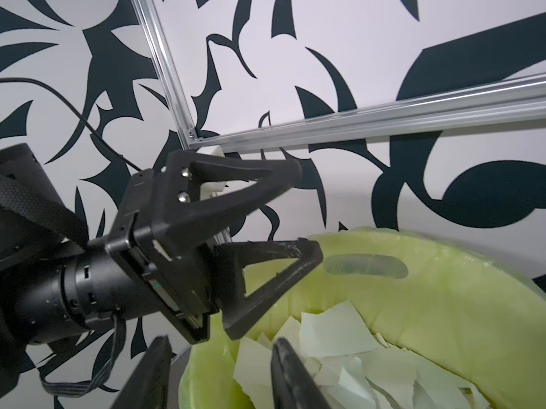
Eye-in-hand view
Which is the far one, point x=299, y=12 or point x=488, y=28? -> point x=299, y=12
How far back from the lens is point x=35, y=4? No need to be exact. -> 40 centimeters
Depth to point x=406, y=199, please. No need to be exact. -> 41 centimeters
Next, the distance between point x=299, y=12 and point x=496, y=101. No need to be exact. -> 24 centimeters
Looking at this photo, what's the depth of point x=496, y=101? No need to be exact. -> 29 centimeters
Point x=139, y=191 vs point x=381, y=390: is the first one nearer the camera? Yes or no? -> yes
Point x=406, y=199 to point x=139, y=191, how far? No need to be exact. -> 36 centimeters
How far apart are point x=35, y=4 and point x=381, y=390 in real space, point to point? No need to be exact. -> 72 centimeters
